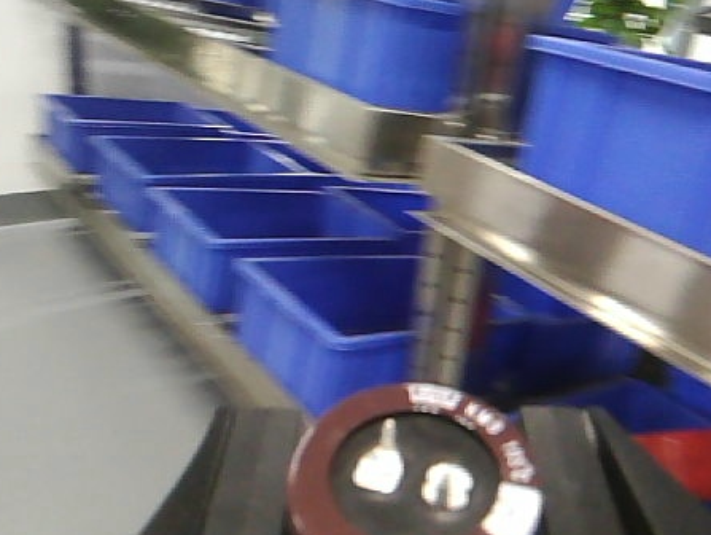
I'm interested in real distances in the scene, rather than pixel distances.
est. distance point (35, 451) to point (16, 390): 0.24 meters
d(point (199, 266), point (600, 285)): 1.08 meters
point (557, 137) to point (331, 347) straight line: 0.58 meters
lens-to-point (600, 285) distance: 0.78 meters
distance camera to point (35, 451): 1.80 meters
